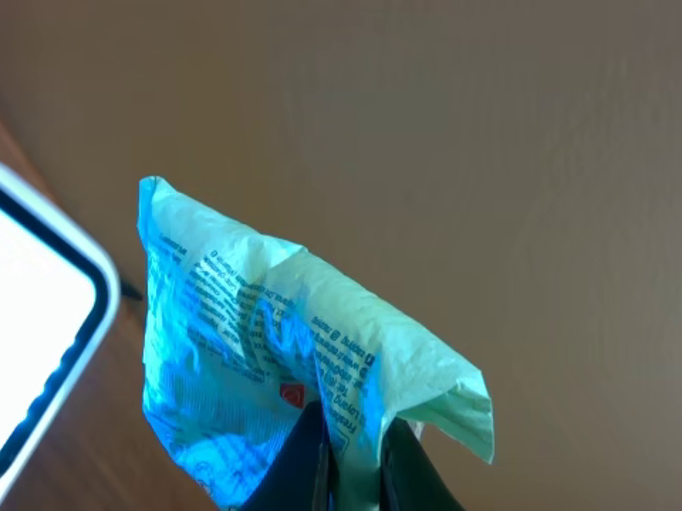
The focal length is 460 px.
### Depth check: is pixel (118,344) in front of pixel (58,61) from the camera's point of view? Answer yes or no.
No

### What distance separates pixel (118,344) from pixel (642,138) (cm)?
It comes to 33.0 centimeters.

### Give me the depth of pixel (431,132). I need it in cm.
Roughly 23.5 centimeters from the viewpoint.

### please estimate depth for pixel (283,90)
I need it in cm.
23.2 centimeters from the camera.

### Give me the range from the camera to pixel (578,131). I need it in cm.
The camera is 22.5 centimeters from pixel (578,131).

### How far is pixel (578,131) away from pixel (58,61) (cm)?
Straight line: 26.4 centimeters.

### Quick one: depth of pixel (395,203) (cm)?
25.8 centimeters, roughly.

